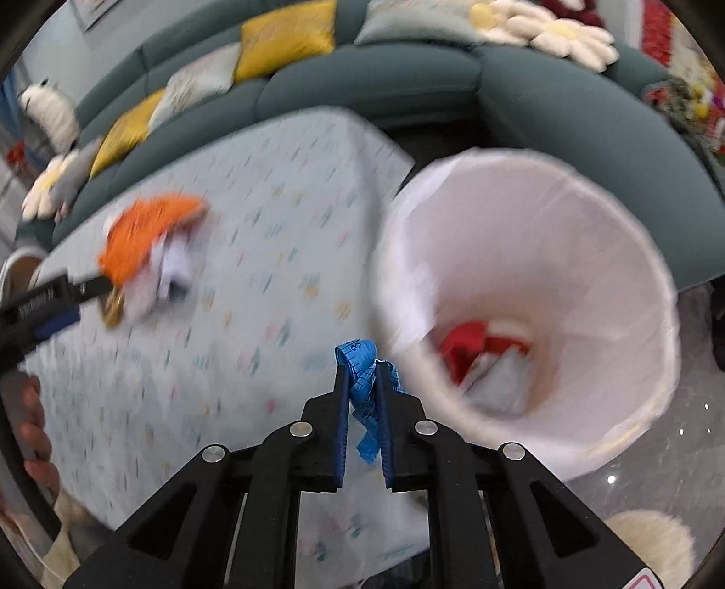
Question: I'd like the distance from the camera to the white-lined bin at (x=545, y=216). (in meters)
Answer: 0.241

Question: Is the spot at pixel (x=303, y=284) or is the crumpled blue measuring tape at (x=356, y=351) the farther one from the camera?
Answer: spot at pixel (x=303, y=284)

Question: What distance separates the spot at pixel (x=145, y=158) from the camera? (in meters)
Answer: 0.714

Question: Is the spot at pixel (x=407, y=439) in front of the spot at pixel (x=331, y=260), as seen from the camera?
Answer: yes

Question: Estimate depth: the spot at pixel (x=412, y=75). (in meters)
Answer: 0.636

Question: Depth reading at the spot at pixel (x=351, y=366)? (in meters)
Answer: 0.112

